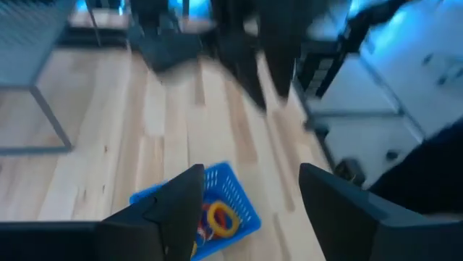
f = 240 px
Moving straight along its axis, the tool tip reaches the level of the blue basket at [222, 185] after 0.235 m.
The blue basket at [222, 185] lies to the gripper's left.
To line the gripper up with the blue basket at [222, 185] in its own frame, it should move 0.028 m to the left and 0.156 m down.
